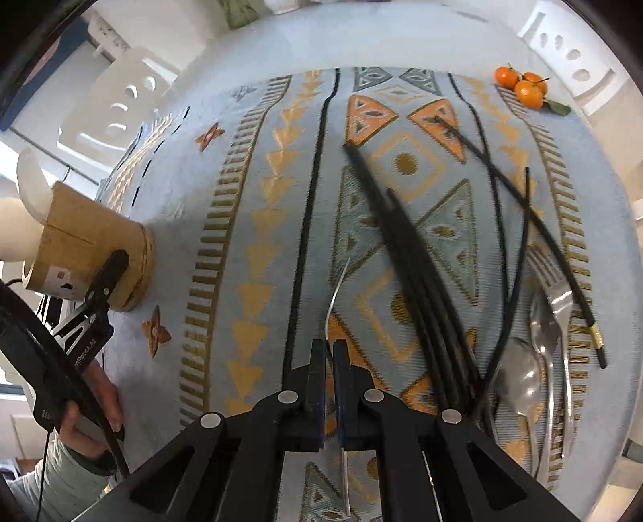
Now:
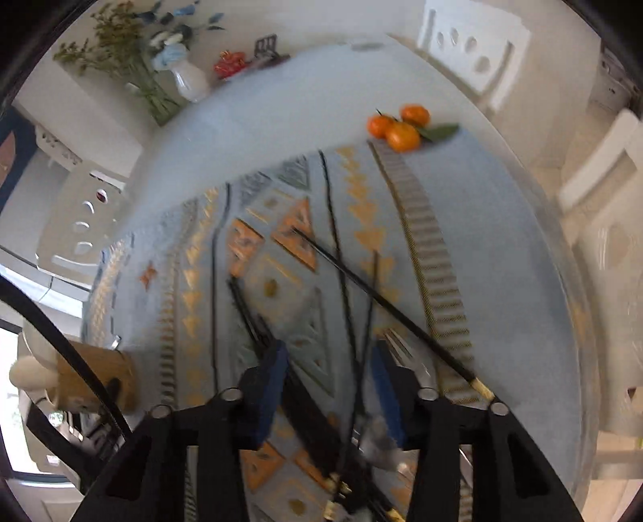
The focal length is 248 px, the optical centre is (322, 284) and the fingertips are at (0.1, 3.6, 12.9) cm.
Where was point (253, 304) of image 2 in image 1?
[380, 176]
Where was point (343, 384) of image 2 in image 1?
[490, 294]
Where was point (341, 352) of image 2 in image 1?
[490, 257]
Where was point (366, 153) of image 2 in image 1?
[494, 92]
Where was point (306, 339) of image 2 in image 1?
[450, 228]
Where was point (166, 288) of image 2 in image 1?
[238, 146]
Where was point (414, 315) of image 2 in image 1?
[556, 243]
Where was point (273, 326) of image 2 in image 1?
[407, 205]
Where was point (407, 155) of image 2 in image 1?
[529, 110]
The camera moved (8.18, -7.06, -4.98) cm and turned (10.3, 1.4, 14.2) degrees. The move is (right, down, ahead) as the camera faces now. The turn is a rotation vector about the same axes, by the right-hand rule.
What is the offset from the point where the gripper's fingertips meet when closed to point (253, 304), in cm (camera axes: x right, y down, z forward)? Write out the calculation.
Same point in image 1: (380, 176)
Lens distortion: small
Corrected for the turn = (380, 176) rotated by (-10.3, -1.4, -14.2) degrees = (349, 216)
Parallax in x = 349 - 253 = 96 px
Pixels from centre = 349 - 322 = 27 px
Depth = (focal length · move right - pixels from centre · move ahead) / parallax = (248 · 8.18 - 27 · (-4.98)) / 96 = (2028.64 - (-134.46)) / 96 = 2163.1 / 96 = 22.5 cm
Right of the camera ≈ -6.4 cm
Down from the camera ≈ 1.9 cm
Offset = (right, down, depth) - fingertips = (-6.4, 1.9, 22.5) - (0.1, 3.6, 12.9) = (-6.5, -1.7, 9.6) cm
Would the fingertips close on that exact spot? no
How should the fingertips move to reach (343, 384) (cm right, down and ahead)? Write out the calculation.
Same point in image 1: (490, 294)
Lens distortion: too large to triangulate
Depth ≈ 17.4 cm
Right of the camera ≈ 1.6 cm
Down from the camera ≈ 7.4 cm
Offset = (right, down, depth) - fingertips = (1.6, 7.4, 17.4) - (0.1, 3.6, 12.9) = (1.5, 3.8, 4.5) cm
Would the fingertips close on that exact spot? no
